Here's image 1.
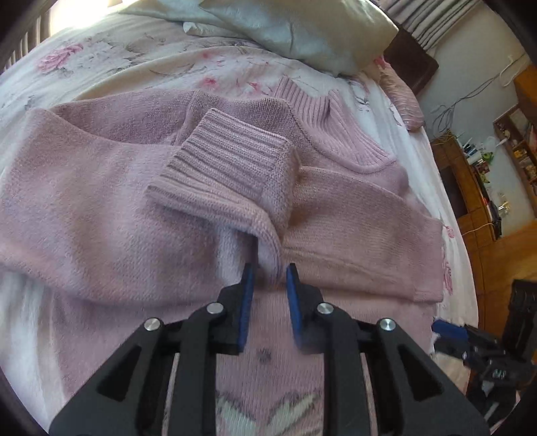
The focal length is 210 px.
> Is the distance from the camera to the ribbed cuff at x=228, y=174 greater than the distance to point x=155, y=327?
yes
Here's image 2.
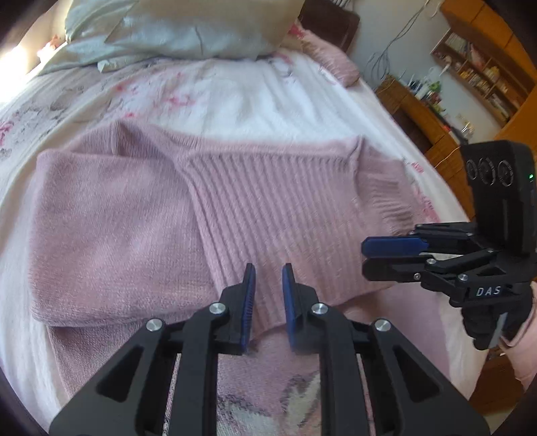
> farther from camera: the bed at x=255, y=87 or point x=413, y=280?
bed at x=255, y=87
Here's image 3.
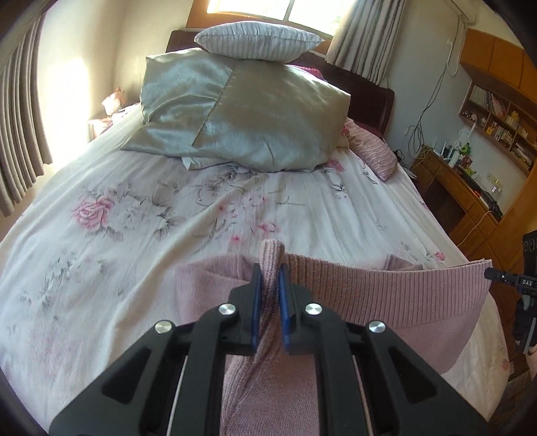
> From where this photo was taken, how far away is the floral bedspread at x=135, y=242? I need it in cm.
31.0
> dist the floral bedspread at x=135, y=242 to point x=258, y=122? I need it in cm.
43.1
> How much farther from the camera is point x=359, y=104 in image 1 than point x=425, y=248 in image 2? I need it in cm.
26.3
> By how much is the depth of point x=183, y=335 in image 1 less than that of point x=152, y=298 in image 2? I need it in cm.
5.0
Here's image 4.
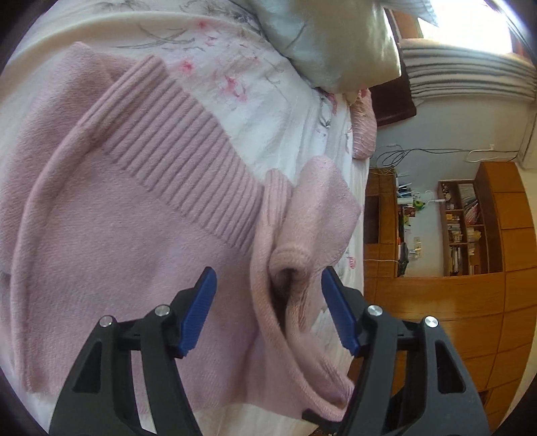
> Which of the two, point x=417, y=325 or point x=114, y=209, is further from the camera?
point x=114, y=209
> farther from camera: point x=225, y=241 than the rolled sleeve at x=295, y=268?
yes
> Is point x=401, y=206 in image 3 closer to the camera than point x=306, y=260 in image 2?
no
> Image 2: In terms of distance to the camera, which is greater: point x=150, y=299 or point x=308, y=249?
point x=308, y=249
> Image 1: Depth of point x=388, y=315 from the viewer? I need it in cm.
18.2
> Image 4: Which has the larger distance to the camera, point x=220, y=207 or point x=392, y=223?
point x=392, y=223
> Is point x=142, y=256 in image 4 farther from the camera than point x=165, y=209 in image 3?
no
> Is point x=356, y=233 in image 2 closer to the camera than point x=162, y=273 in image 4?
no
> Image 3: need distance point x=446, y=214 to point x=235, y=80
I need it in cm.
243.0
